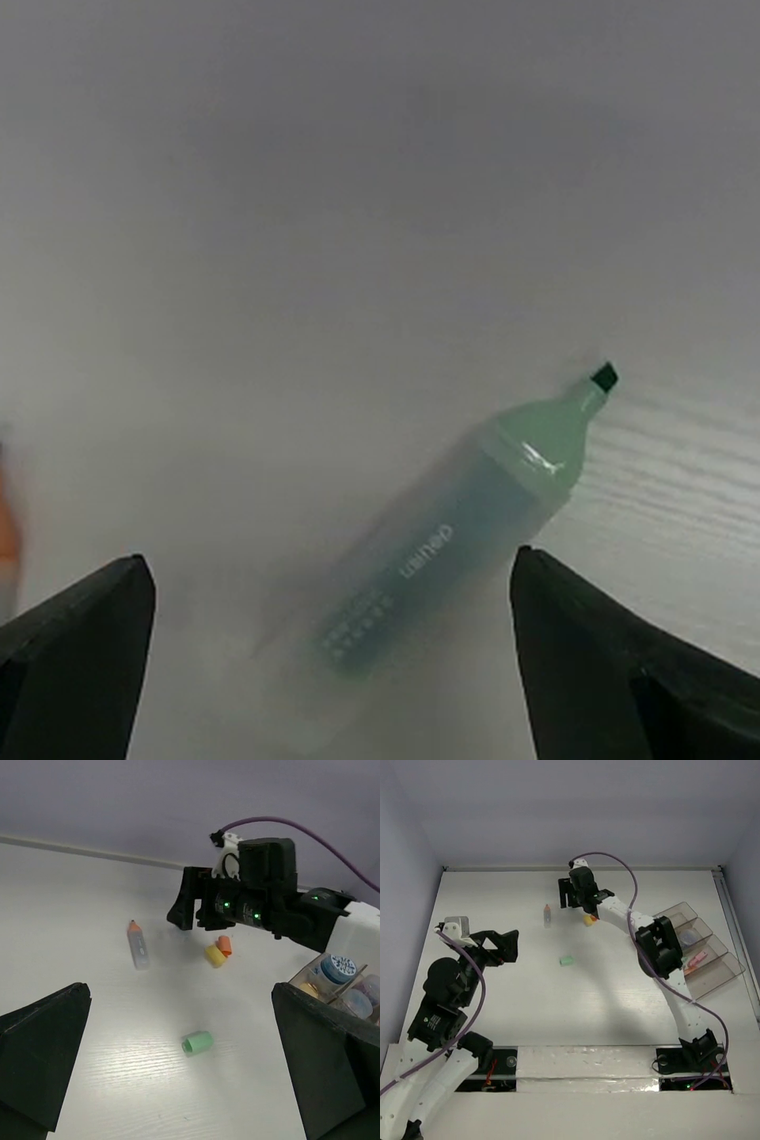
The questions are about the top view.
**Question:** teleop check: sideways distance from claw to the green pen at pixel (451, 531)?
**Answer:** Right 1.0 inches

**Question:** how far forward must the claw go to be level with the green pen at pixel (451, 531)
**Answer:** 1.0 inches

